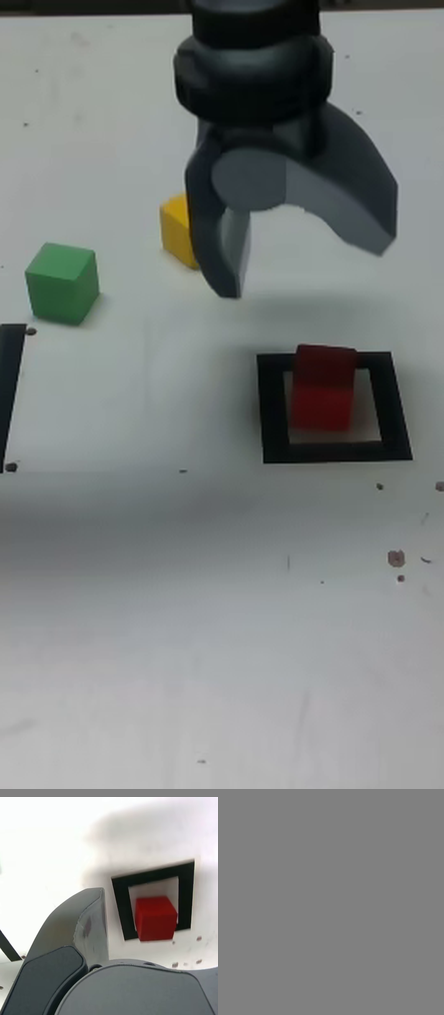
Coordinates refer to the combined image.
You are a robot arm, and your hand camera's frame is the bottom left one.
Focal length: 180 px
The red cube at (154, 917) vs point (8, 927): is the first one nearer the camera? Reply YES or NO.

YES.

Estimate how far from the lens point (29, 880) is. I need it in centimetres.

20.8 centimetres.

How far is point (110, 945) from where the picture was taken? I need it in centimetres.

27.3 centimetres.

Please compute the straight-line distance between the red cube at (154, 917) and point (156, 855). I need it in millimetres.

71 millimetres.

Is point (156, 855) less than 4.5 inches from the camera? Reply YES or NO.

NO.

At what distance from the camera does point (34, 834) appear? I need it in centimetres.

18.0 centimetres.

